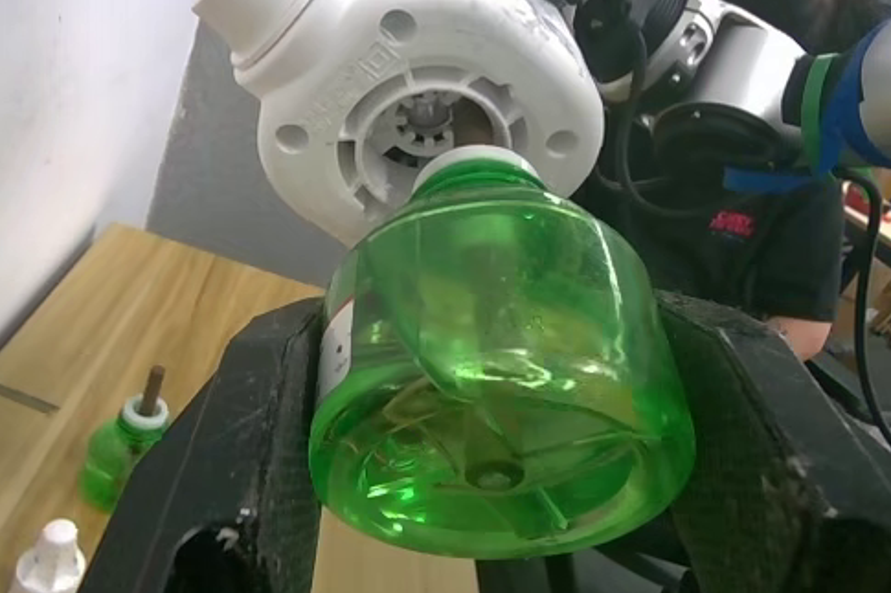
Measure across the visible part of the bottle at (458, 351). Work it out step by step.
Actual span ≈ 3.7 cm
Edge pixels: (322, 351), (669, 351)
Span in pixels = 669 - 322 = 347 px
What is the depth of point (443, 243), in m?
0.078
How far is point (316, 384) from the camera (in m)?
0.079
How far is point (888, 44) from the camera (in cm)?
28.2
